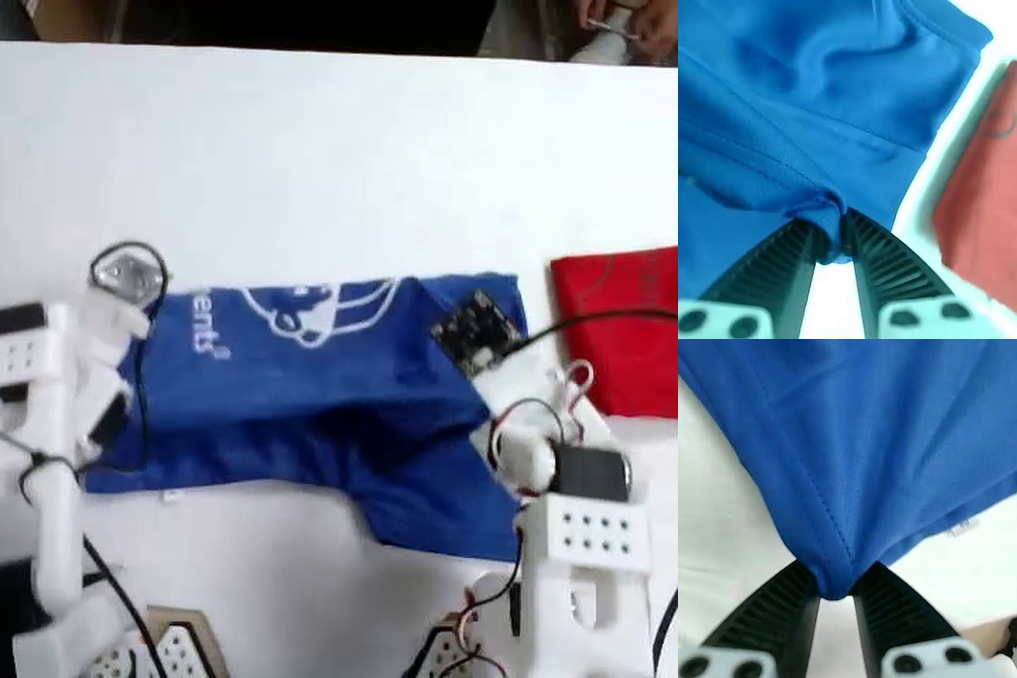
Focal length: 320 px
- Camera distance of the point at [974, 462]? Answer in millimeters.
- 129 millimetres
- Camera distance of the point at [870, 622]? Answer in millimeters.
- 92 millimetres
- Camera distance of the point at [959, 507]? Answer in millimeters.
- 141 millimetres
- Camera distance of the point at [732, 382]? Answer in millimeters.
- 117 millimetres
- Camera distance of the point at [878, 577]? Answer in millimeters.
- 112 millimetres
